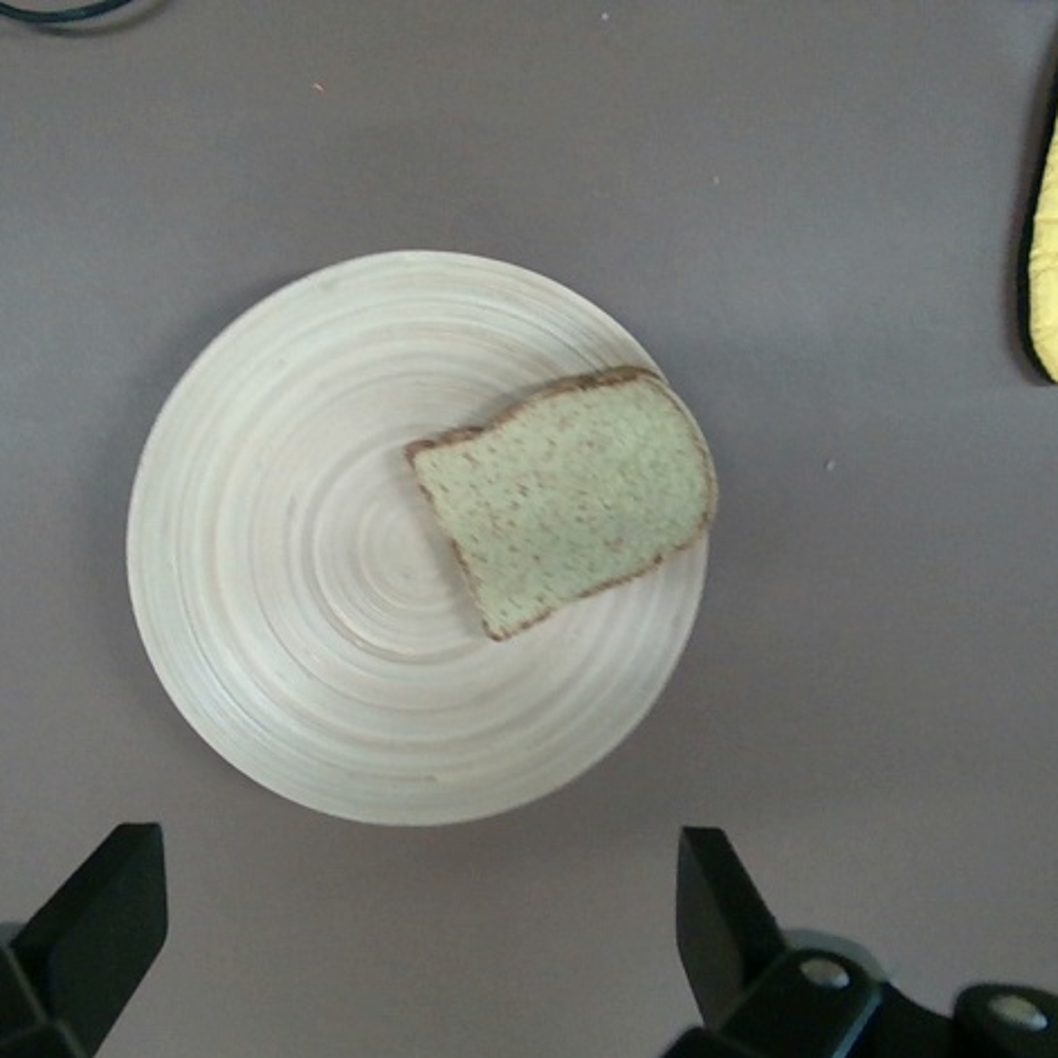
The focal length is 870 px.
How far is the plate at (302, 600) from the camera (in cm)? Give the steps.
Actual size ≈ 30.9 cm
Edges: (329, 267), (490, 814)
Apparent size = √((490 − 329)² + (814 − 267)²) = 570 px
Depth = focal length × actual size / apparent size = 870 × 30.9 / 570 = 47.2 cm
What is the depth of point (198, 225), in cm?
43.4
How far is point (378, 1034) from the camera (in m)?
0.54
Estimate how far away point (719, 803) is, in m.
0.56
